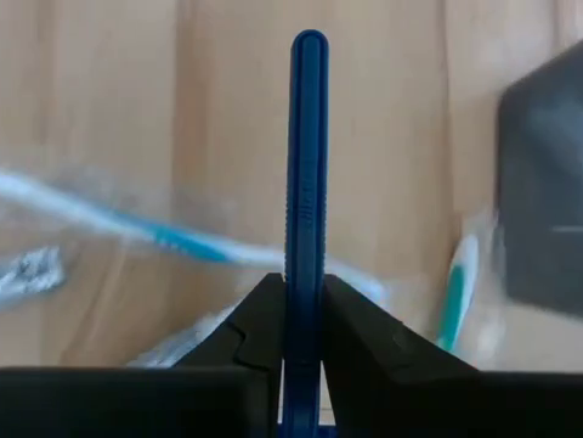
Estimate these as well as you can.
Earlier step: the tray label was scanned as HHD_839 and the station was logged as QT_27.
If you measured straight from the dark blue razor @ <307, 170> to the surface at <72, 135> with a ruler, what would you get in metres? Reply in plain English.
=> The Euclidean distance from the dark blue razor @ <307, 170> to the surface at <72, 135> measures 0.105m.
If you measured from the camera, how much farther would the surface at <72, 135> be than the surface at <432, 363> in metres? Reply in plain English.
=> Relative to the surface at <432, 363>, the surface at <72, 135> is further back by 0.086m.
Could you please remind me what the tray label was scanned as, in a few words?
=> It was HHD_839.
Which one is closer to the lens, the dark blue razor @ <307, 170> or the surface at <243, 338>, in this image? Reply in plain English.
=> In the comparison between the dark blue razor @ <307, 170> and the surface at <243, 338>, the closer to the camera is the surface at <243, 338>.
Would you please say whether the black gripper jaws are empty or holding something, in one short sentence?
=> The jaws are holding something.
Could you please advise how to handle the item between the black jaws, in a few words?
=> Hold the handle, avoid any blade.
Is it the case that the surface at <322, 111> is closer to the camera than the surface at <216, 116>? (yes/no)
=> yes
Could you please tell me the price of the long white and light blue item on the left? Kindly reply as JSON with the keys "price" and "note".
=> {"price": null, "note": "The price can't be told from the photo."}
